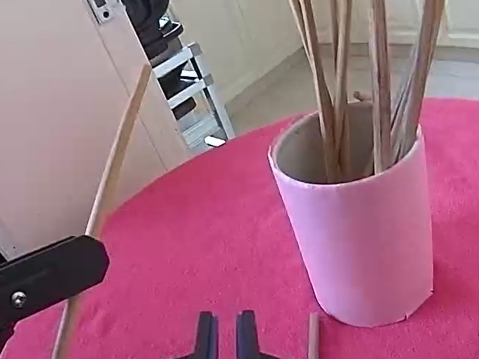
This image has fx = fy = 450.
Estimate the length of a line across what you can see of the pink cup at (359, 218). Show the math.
Physical span ~ 7.4 cm
Endpoints: (291, 224), (430, 212)
Span in pixels = sqrt((430 - 291)**2 + (224 - 212)**2) = 140 px
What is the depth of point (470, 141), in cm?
35.3
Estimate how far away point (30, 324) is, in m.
0.369
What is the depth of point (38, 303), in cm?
13.4
